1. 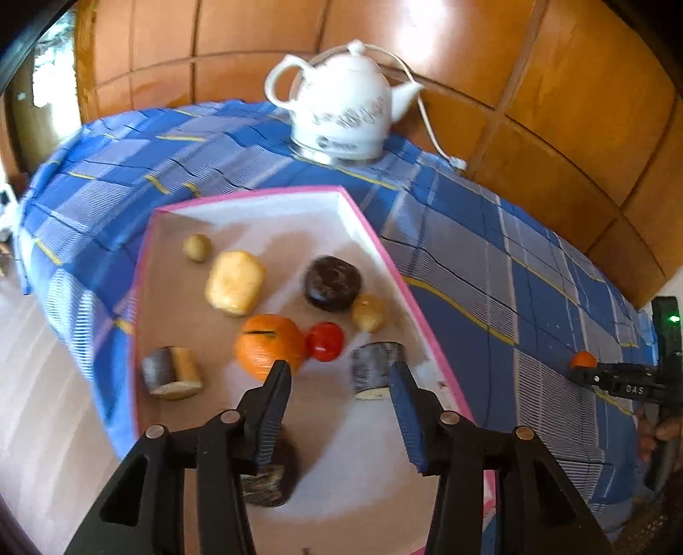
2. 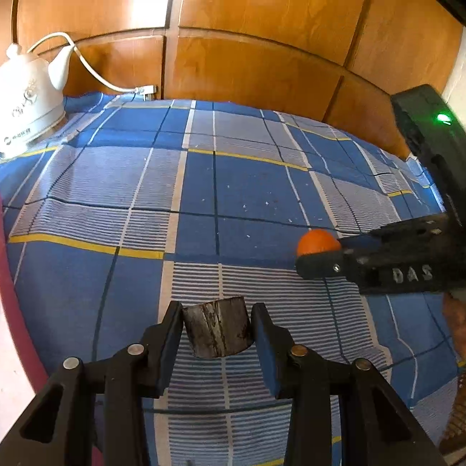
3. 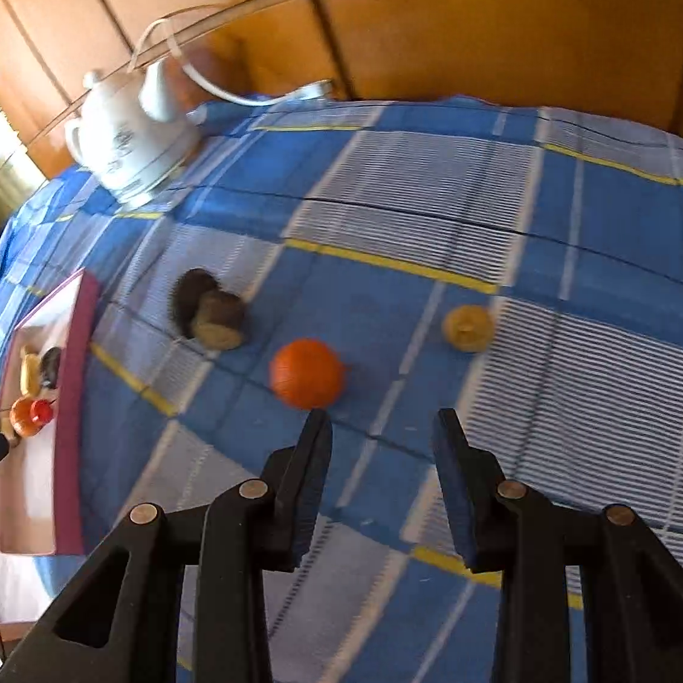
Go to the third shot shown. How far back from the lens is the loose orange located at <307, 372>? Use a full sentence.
The camera sees the loose orange located at <307, 372> at a depth of 187 millimetres.
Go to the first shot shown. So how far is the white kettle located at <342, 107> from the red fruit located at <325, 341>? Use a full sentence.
Measured point to point, the white kettle located at <342, 107> and the red fruit located at <325, 341> are 304 millimetres apart.
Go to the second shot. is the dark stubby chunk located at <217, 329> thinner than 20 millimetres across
no
